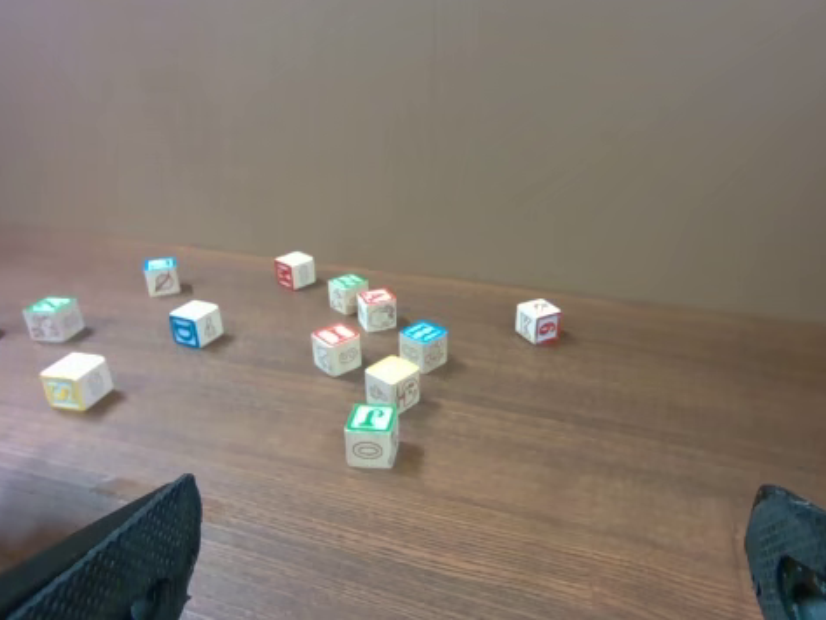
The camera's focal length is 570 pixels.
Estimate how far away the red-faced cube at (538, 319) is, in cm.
53.0
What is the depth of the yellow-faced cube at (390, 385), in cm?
40.9
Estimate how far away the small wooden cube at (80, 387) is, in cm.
42.8
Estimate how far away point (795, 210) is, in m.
0.540
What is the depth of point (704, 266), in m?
0.584
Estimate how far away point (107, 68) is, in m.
0.652
